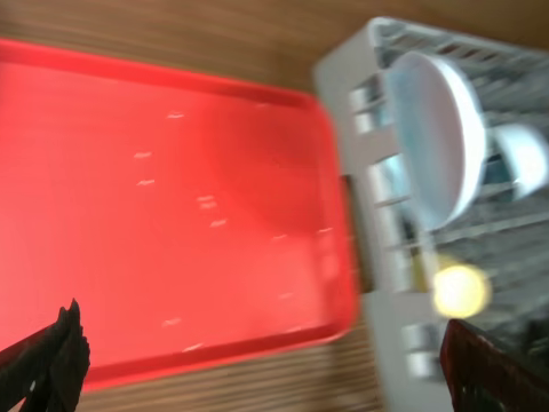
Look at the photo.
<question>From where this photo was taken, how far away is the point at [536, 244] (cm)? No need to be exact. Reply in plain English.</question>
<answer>The point at [536, 244] lies at roughly 55 cm from the camera.</answer>
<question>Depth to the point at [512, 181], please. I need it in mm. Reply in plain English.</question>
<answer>Measured from the camera, the point at [512, 181] is 508 mm away.</answer>
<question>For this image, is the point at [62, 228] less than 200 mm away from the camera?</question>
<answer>no</answer>
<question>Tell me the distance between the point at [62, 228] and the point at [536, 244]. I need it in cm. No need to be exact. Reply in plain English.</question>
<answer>The Euclidean distance from the point at [62, 228] to the point at [536, 244] measures 62 cm.</answer>
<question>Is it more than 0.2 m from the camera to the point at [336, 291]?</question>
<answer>yes</answer>
